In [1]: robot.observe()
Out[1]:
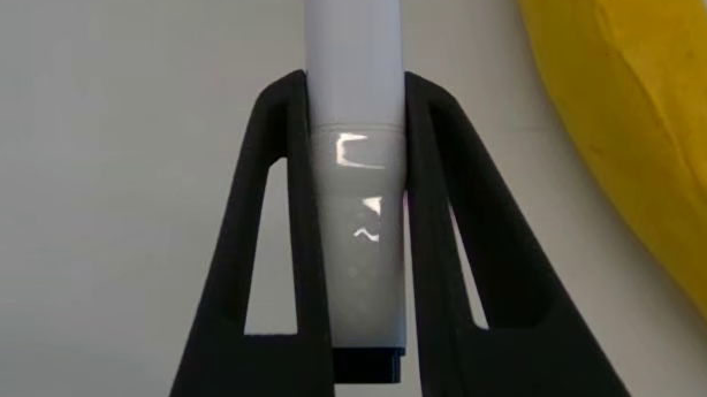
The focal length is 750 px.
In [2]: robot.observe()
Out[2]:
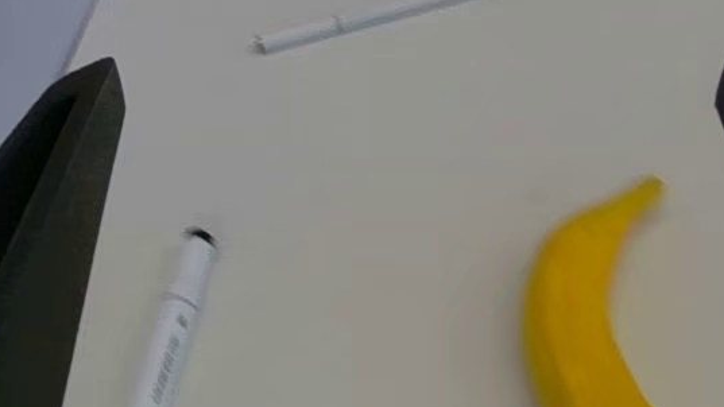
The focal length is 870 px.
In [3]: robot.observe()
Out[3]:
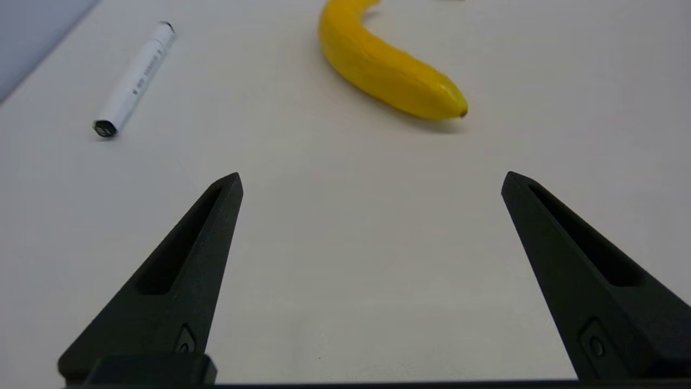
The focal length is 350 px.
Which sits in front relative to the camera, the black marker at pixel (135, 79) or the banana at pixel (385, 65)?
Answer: banana
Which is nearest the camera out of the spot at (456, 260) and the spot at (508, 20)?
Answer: spot at (456, 260)
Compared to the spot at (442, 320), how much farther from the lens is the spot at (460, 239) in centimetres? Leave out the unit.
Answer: 2.7
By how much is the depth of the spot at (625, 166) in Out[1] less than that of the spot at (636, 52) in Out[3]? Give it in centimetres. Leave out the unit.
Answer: 13.1
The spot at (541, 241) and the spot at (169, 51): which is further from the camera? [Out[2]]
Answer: spot at (169, 51)
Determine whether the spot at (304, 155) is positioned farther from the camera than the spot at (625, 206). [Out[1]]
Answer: no
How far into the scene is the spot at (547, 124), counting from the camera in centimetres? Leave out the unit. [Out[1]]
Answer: 19.6
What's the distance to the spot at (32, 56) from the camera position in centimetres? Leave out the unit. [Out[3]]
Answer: 33.0
